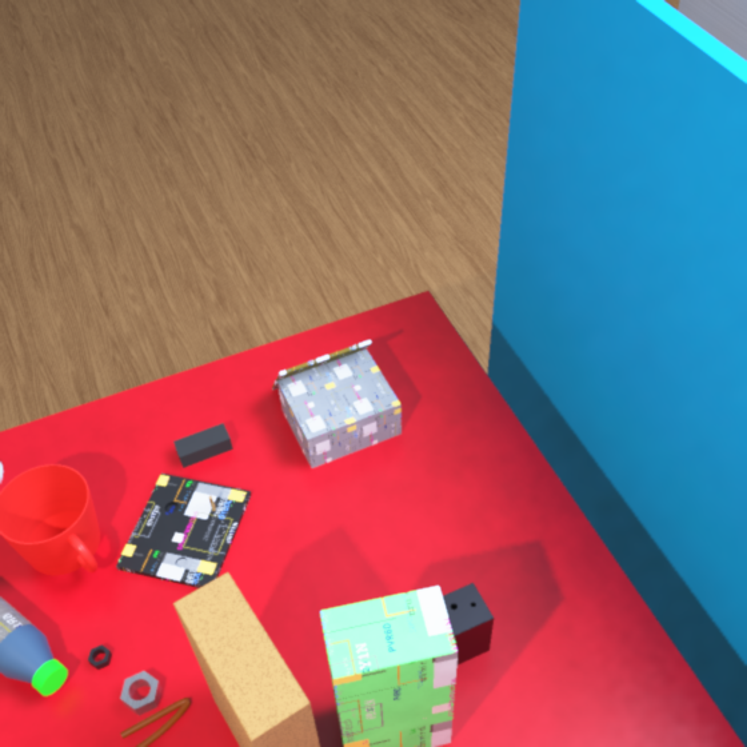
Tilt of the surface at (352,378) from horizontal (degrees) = 0°
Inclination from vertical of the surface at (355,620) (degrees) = 90°
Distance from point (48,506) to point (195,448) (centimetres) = 16.8 centimetres
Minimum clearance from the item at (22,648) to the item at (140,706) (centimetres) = 5.6 centimetres
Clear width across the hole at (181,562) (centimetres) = 1.3 centimetres
